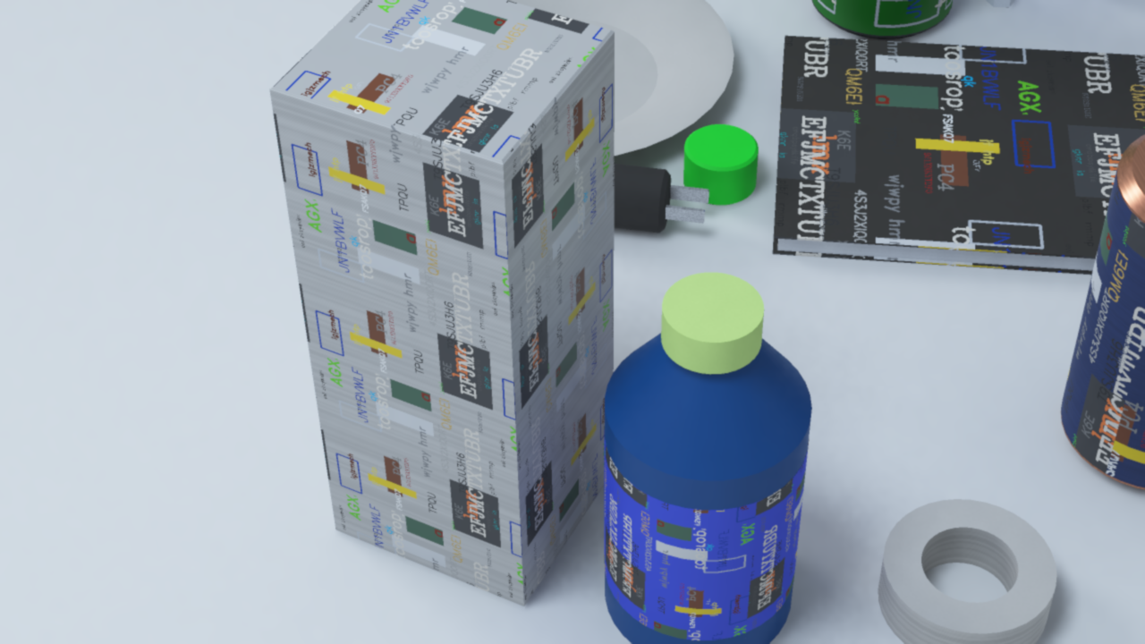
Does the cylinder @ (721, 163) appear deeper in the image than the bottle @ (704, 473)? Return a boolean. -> true
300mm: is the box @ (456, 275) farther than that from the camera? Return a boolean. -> true
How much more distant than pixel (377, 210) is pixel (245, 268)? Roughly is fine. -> 223mm
